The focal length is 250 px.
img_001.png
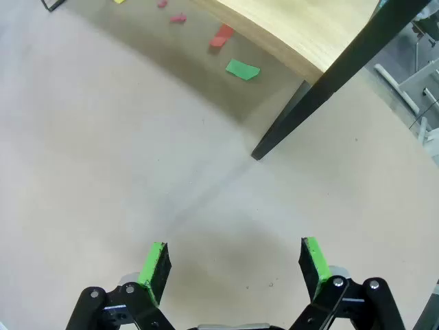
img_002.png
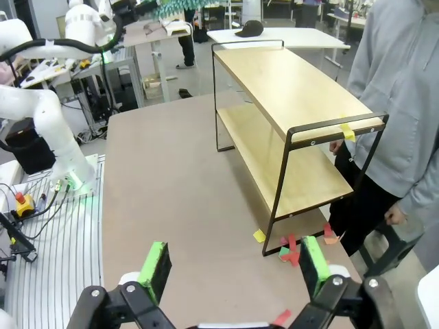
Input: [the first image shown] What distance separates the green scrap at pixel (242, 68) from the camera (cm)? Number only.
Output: 28.1
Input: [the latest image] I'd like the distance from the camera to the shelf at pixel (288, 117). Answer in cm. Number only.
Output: 36.9
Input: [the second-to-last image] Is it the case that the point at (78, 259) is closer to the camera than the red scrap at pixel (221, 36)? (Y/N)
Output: Y
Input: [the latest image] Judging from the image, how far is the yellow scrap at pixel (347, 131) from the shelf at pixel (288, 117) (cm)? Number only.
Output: 9.7
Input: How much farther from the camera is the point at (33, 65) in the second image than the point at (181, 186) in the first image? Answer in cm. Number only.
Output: 280.5
